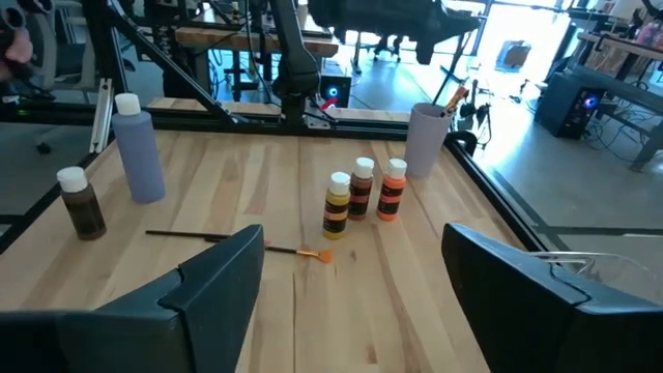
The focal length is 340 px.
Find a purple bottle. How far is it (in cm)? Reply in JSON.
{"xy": [132, 120], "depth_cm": 45.4}
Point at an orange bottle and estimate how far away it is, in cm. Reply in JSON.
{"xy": [395, 180], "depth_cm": 50.6}
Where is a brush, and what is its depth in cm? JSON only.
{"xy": [323, 255], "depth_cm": 46.4}
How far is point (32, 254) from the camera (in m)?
0.417
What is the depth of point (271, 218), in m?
0.522
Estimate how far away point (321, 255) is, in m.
0.464
